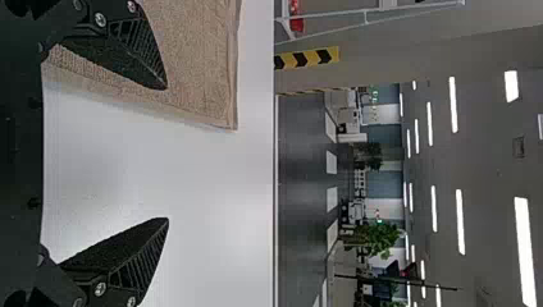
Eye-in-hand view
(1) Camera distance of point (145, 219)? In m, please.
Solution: 0.29 m.
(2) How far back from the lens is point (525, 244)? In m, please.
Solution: 3.13 m.
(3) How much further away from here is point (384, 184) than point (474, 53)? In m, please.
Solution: 7.89 m.
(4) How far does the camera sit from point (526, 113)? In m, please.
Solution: 3.07 m.
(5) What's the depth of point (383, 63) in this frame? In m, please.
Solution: 2.21 m.
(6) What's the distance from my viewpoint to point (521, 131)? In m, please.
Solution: 3.18 m.
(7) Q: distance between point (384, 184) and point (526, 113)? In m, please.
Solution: 7.12 m.
